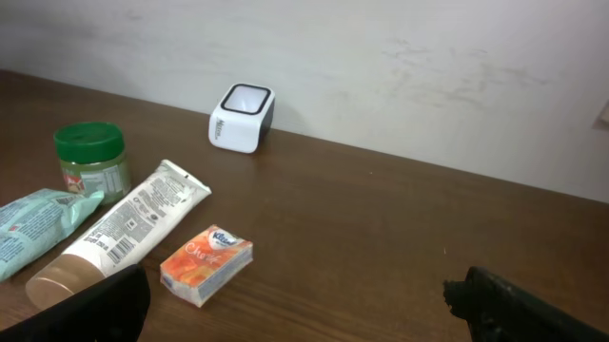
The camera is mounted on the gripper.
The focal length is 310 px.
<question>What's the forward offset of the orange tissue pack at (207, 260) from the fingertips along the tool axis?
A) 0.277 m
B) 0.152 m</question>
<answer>B</answer>
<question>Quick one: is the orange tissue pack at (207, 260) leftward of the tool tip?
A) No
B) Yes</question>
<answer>B</answer>
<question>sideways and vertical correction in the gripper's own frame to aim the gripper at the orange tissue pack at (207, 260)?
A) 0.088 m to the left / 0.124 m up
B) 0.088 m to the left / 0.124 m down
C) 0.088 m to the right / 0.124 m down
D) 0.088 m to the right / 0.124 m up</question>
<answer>B</answer>
